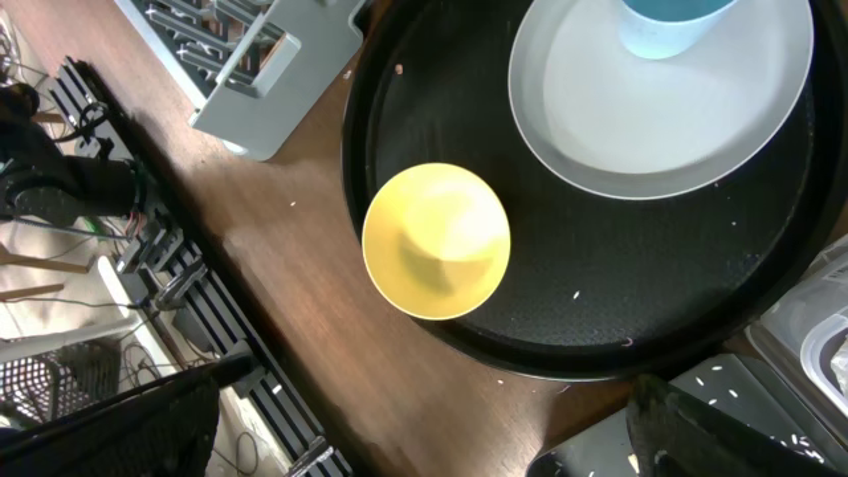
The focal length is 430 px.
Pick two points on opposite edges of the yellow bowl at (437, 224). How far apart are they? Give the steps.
Physical span ≈ 12.1 cm
Edge pixels: (436, 163), (436, 319)
Span in pixels = 319 - 163 = 156 px
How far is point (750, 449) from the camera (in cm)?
6.2
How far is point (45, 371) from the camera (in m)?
1.58
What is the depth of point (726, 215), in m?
0.30
